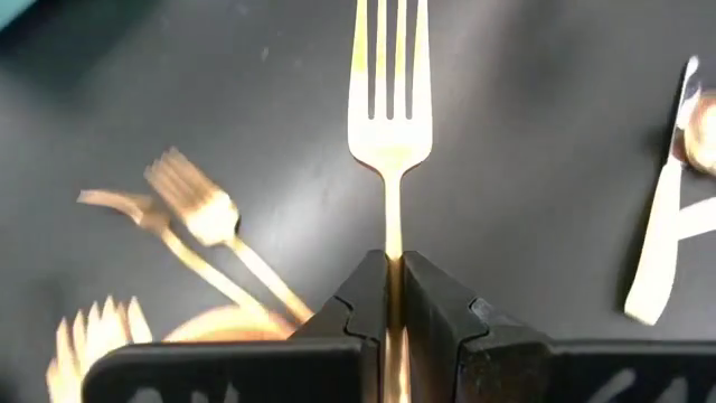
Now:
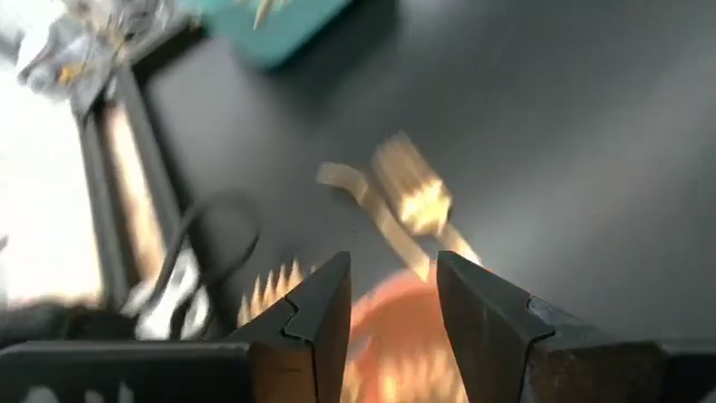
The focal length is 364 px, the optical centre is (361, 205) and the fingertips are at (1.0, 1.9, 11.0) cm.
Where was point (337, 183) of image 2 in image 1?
[105, 202]
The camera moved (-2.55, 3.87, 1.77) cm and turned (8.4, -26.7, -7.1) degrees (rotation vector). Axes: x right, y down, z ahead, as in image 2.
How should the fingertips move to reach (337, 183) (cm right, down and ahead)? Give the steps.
Same point in image 1: (105, 202)
Lens distortion: small
Without the rotation = (105, 202) rotated by (-8.4, 26.7, 7.1) degrees = (305, 235)
Parallax in y = 235 − 183 = 52 px
Pixels from centre = 235 − 205 = 30 px
Depth = (focal length × move down − pixels from centre × move ahead) ÷ parallax = (364 × 3.87 − 30 × 1.77) ÷ 52 = (1408.68 − 53.1) ÷ 52 = 1355.58 ÷ 52 = 26.1 cm
Right of the camera = (x − centre x) × depth ÷ focal length = (337 − 361) × 26.1 ÷ 364 = -1.7 cm
Down from the camera = (y − centre y) × depth ÷ focal length = (183 − 205) × 26.1 ÷ 364 = -1.6 cm
Offset = (right, down, depth) − fingertips = (-1.7, -1.6, 26.1) − (1.0, 1.9, 11.0) = (-2.7, -3.5, 15.1) cm
Between the fingers? no
